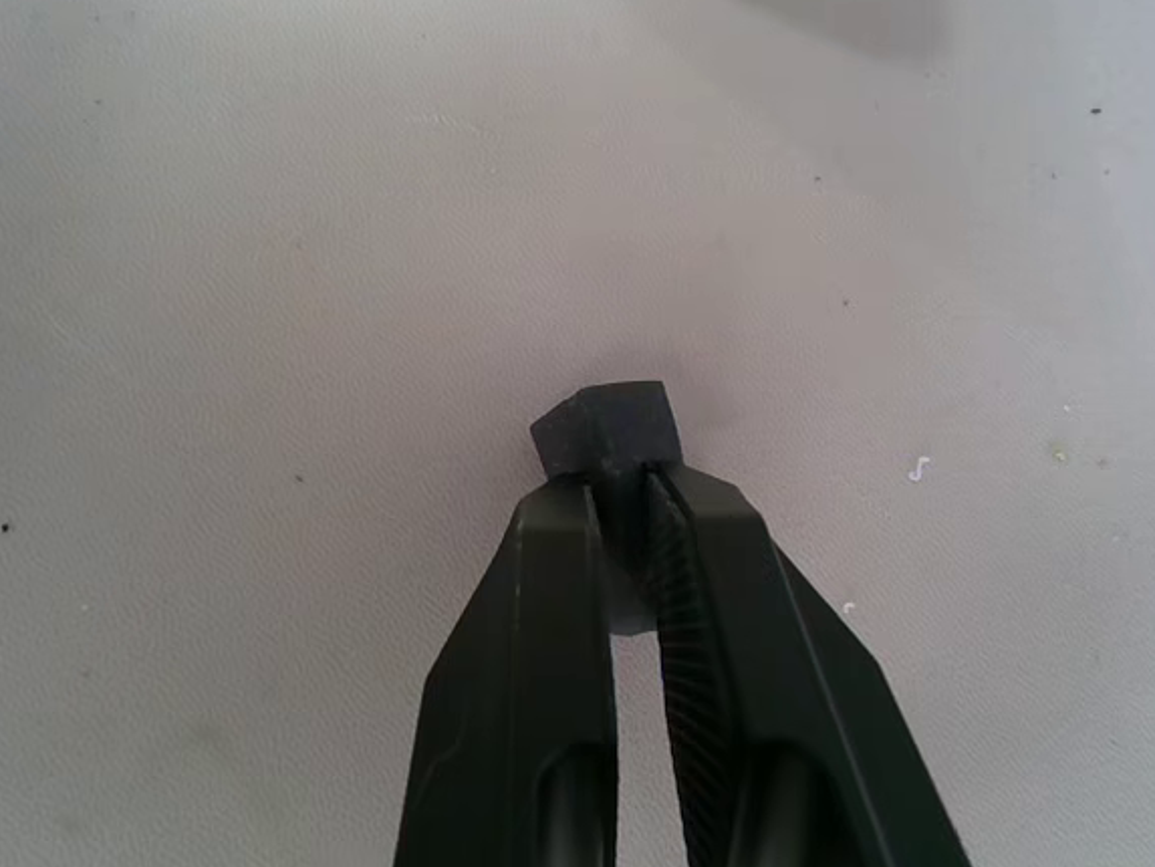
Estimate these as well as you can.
Query: Estimate the distance from the camera to the small black stub. Tell me briefly.
Result: Roughly 3.7 inches from the viewpoint.
Query: The table and the small black stub: distance? Tell me briefly.
Result: Close to 2.3 inches.
Query: Whats the length of the small black stub
Tell me briefly.
Result: Approximately 0.7 inches.
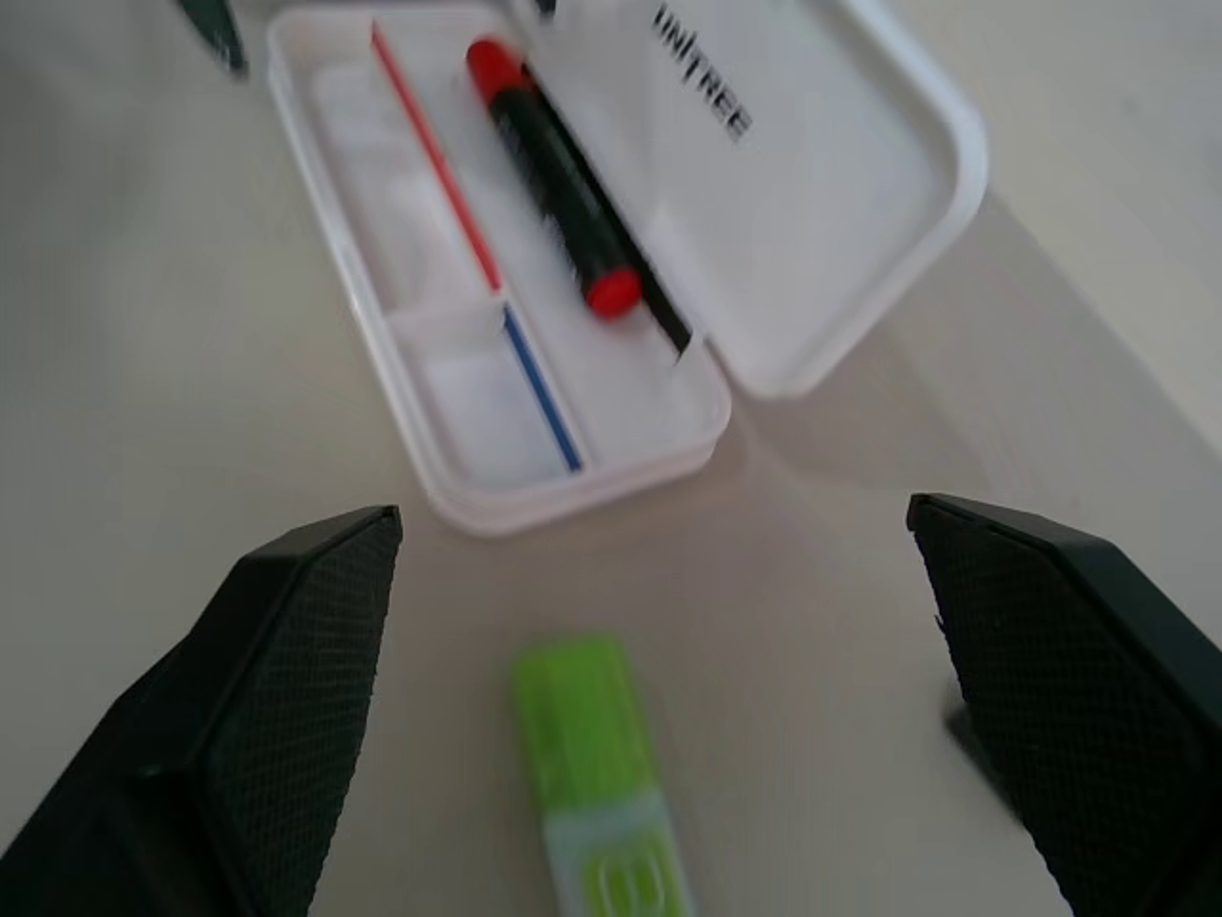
Query: Estimate the distance from the camera to the red marker. Tell me briefly.
Result: Roughly 9.5 inches from the viewpoint.
